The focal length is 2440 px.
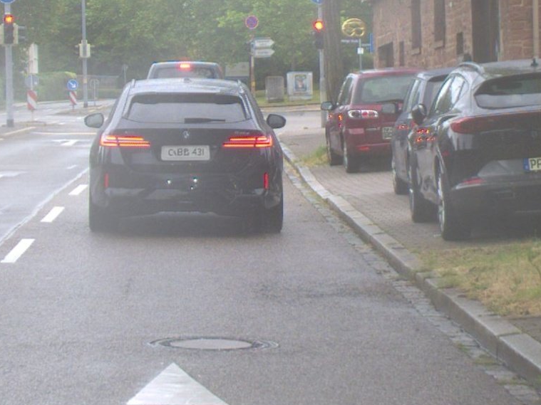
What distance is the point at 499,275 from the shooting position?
55.3 feet

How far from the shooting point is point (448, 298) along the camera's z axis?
55.0ft

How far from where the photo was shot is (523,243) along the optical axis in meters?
19.9

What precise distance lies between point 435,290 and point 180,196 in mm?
5966

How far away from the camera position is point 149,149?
74.8 feet

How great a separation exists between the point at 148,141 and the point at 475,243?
163 inches

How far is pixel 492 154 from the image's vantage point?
20312mm

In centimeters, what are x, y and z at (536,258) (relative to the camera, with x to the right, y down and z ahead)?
(188, 40, 1732)

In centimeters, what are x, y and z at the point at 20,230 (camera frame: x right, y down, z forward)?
(-238, 27, 2316)

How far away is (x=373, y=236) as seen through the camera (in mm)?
22601

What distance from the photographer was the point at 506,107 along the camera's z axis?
20305 millimetres

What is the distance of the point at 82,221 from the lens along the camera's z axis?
2451cm

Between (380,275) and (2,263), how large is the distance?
3.12m

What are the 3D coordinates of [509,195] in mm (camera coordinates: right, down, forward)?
(1990, -58, 20387)

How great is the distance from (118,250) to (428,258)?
9.61 ft

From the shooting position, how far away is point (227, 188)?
74.9 ft

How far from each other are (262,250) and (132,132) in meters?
2.79
